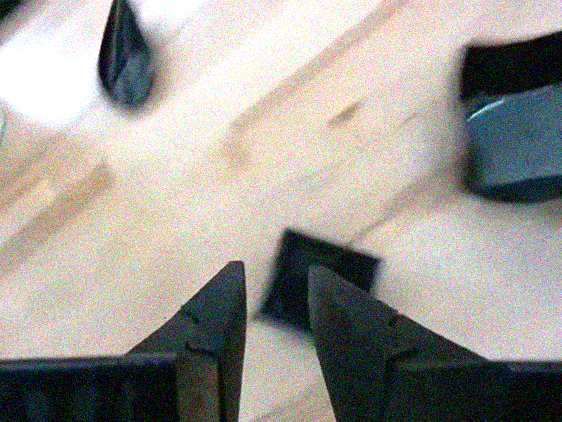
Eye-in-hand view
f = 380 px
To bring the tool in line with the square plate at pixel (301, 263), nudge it right.
